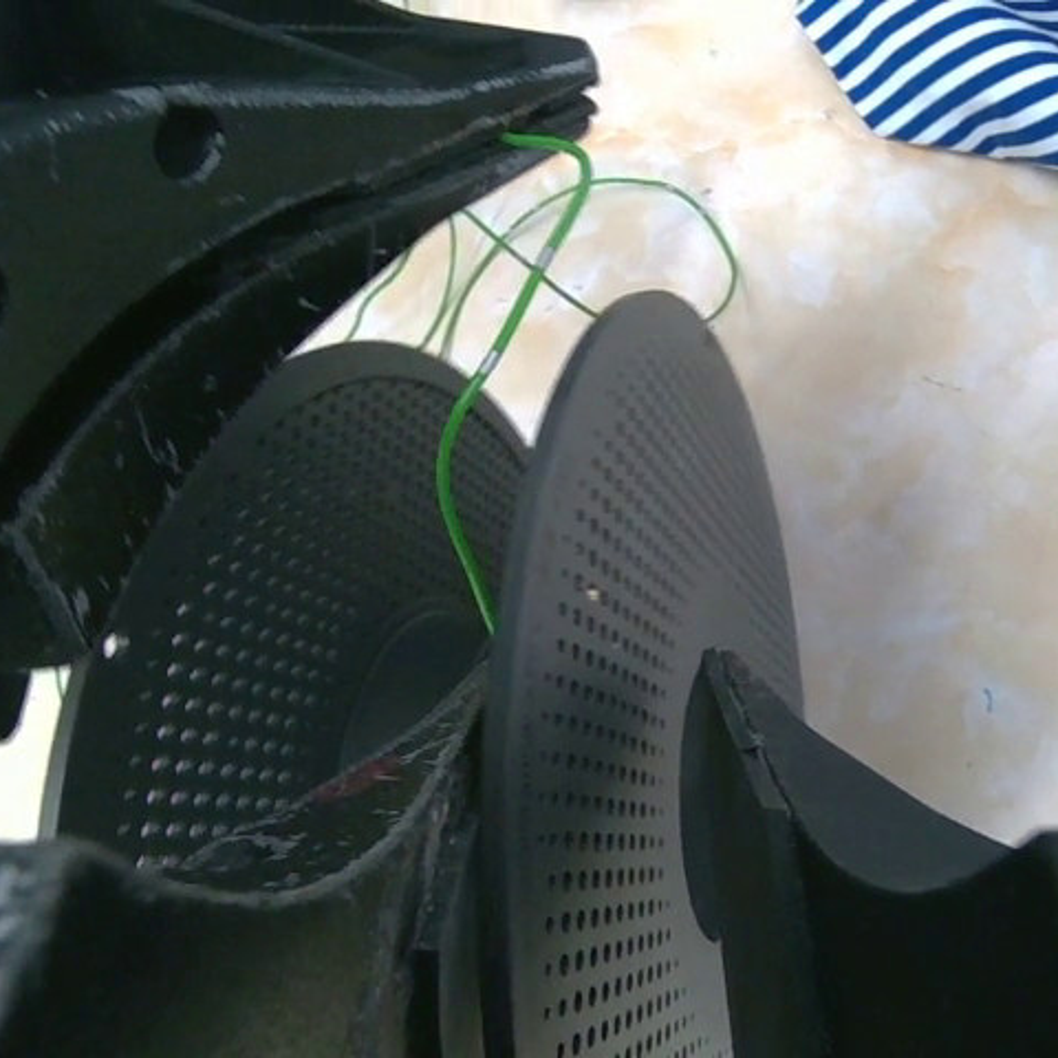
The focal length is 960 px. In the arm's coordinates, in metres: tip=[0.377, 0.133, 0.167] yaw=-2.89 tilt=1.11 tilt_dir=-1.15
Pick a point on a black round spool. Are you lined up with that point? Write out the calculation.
Black round spool: at (646, 560)
Going straight down, the gripper lands at: (618, 666)
Error right in the image ≈ 0.008 m
Error up in the image ≈ 0.015 m
Image right, in the arm's axes = (cos(yaw), sin(yaw)) = (cos(-2.89), sin(-2.89)) = (-0.969, -0.249)
Image up, in the arm's axes = (-sin(yaw), cos(yaw)) = (0.249, -0.969)
Move = error right × image right + error up × image up = 0.008 × (-0.969, -0.249) + 0.015 × (0.249, -0.969) = (-0.004, -0.017) m
Goal = tip + move = (0.377, 0.133) + (-0.004, -0.017) = (0.373, 0.116) m
Distance to move = √((-0.004)² + (-0.017)²) = 0.017 m
Lined up (within 0.02 m)? 0.017 < 0.02, so yes
